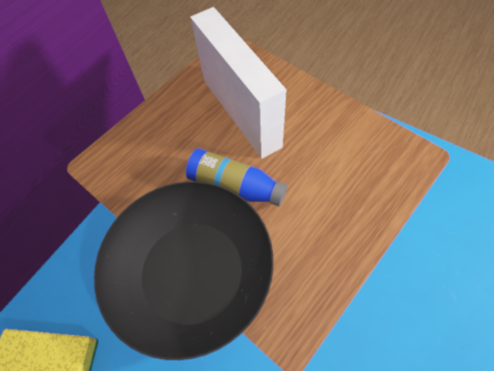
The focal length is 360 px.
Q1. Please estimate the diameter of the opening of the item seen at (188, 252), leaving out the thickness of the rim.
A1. ~193 mm.

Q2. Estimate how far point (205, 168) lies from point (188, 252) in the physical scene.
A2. ~107 mm.

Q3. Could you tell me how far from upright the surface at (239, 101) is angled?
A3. ~0 deg.

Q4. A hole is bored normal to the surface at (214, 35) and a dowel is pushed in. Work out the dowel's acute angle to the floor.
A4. ~89 deg.

